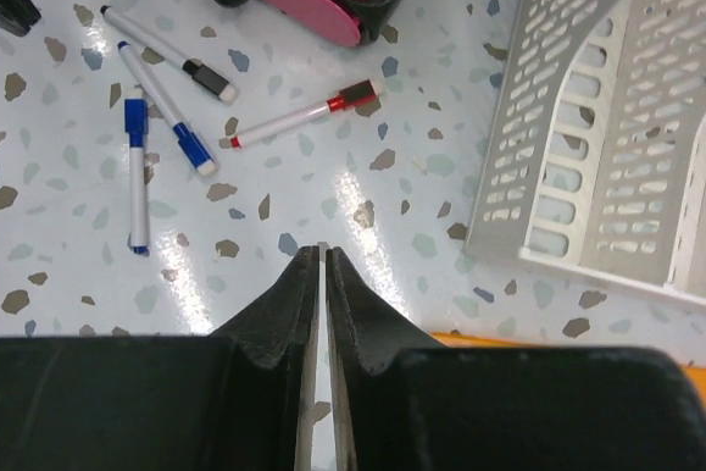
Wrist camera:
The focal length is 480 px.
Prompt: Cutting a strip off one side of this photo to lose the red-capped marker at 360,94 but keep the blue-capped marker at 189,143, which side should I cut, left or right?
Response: Right.

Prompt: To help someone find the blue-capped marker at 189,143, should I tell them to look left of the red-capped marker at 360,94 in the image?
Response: Yes.

